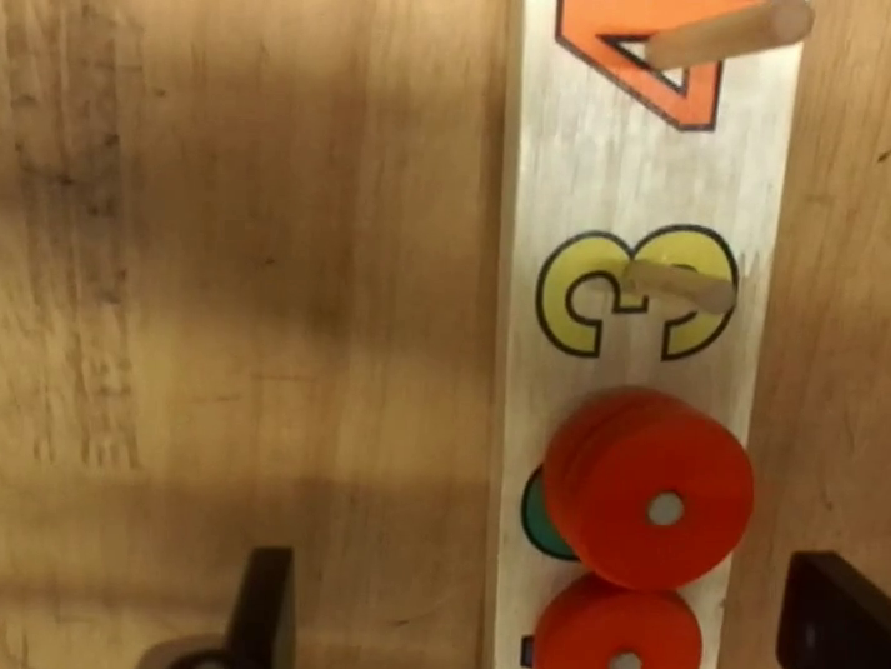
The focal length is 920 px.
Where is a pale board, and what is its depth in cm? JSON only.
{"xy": [645, 154], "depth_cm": 17.5}
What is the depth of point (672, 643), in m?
0.195
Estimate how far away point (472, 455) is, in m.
0.202
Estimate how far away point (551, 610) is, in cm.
19.9
